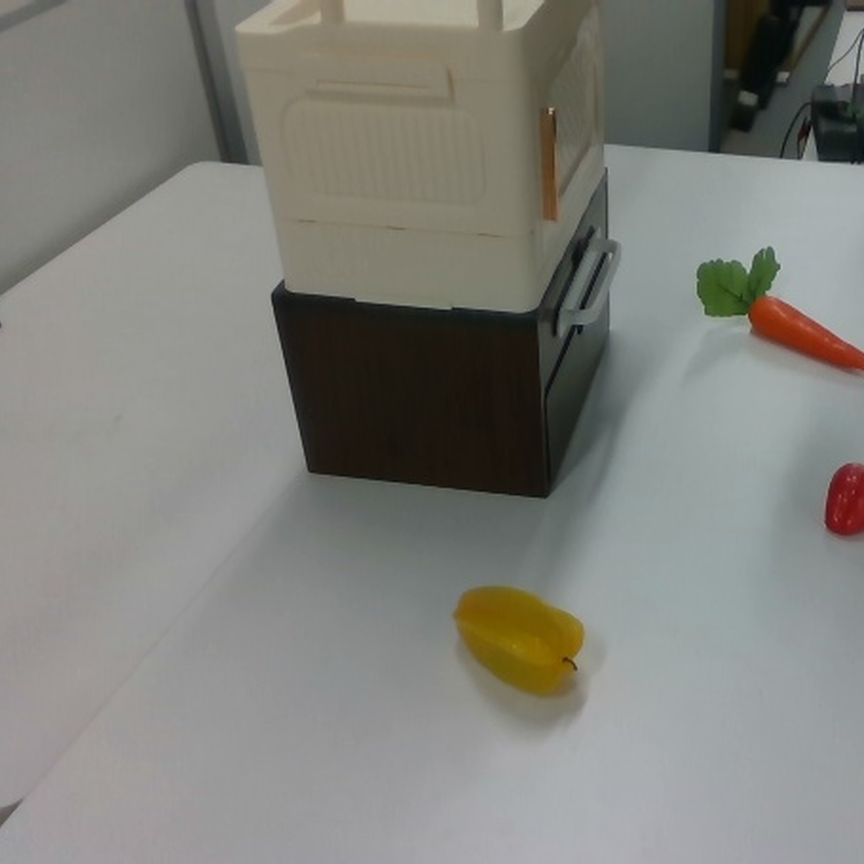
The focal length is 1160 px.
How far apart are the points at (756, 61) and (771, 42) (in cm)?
3.9
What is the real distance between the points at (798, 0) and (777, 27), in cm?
3.9
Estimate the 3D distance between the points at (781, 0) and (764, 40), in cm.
4.3
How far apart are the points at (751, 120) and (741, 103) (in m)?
0.02
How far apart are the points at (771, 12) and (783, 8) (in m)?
0.01
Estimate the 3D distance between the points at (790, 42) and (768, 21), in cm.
5.2
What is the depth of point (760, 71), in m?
1.14
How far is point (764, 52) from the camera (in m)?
1.02
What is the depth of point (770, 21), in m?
1.01
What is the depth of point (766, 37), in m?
1.02
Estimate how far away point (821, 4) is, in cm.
103.7
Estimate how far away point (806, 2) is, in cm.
102.8
